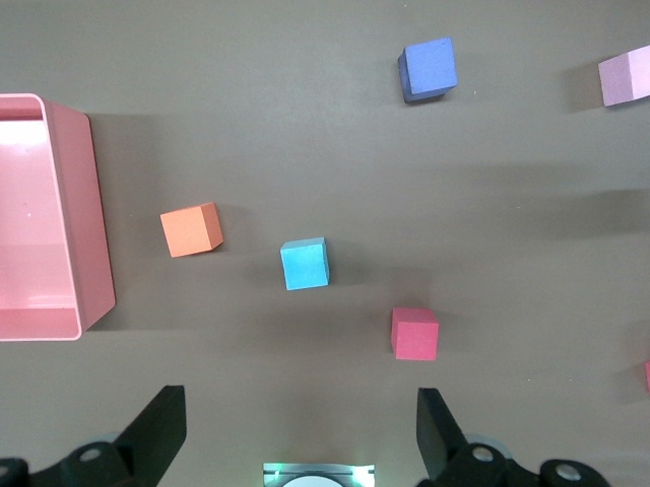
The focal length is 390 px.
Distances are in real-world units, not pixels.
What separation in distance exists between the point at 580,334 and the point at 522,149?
309 mm

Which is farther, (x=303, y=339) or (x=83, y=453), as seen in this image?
(x=303, y=339)

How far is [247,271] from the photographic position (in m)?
0.614

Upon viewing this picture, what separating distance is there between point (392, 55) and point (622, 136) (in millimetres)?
348

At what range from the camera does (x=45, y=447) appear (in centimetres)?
69.2

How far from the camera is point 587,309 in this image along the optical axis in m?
0.612

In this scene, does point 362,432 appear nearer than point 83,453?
No

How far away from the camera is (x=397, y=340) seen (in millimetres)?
572

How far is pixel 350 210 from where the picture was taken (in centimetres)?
59.0

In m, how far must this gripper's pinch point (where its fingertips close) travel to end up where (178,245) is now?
0.433

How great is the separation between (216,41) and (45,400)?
65.7 cm

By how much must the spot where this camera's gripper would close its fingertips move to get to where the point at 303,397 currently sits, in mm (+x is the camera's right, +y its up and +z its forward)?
(-32, -188, 492)

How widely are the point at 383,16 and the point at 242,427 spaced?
678mm

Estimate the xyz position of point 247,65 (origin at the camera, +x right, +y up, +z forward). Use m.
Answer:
(-0.114, 0.258, 0.552)

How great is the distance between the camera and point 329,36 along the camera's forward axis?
0.541 metres

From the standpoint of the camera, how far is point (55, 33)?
1.808 ft

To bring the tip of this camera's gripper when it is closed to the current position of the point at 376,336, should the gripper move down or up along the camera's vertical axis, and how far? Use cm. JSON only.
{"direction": "down", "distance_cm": 7.9}

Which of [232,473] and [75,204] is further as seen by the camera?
[232,473]

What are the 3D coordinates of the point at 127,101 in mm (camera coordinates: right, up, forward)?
(-291, 212, 567)

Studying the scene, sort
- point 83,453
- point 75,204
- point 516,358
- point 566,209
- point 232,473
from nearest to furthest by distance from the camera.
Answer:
point 83,453 < point 75,204 < point 566,209 < point 516,358 < point 232,473

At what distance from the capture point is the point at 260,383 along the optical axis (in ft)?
2.144

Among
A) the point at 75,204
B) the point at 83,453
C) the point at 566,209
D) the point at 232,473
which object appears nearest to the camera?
the point at 83,453

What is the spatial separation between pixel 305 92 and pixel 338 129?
69 millimetres

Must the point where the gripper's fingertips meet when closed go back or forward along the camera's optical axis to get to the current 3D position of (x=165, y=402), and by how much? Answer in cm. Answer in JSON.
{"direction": "back", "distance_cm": 3.0}

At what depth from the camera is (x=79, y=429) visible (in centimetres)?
68.3

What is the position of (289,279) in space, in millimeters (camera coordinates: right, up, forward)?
(-53, -44, 548)

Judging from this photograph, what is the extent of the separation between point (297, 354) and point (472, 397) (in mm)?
299
